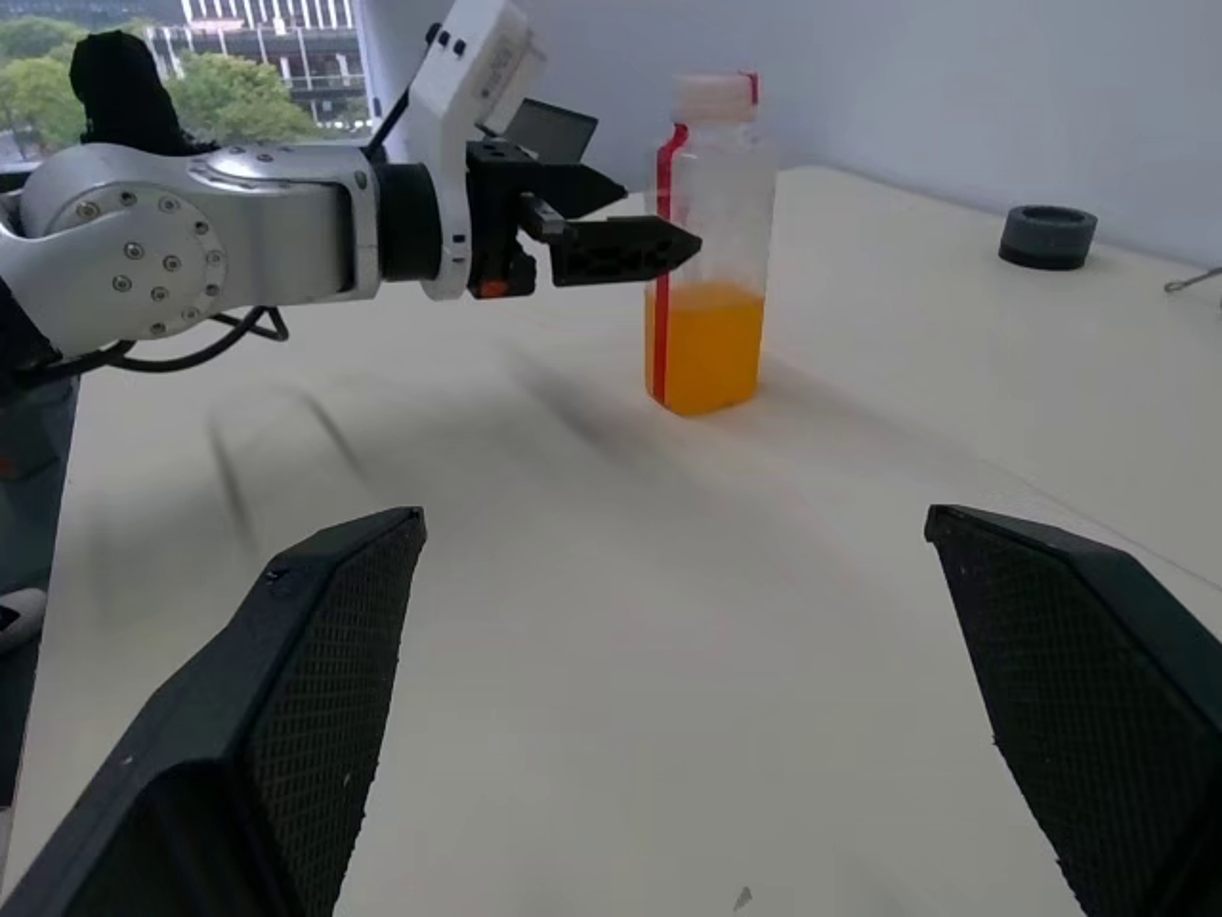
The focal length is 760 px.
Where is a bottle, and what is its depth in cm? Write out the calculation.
Position in the image: (711, 249)
Edge pixels: (694, 416), (724, 75)
Size in the image = √((724 − 694)² + (416 − 75)²) = 342 px
Actual size ≈ 15.9 cm
Distance = focal length × actual size ÷ size in the image = 760 × 15.9 ÷ 342 = 35.3 cm
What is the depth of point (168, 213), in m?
0.255
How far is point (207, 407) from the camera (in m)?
0.403
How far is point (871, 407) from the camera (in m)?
0.395
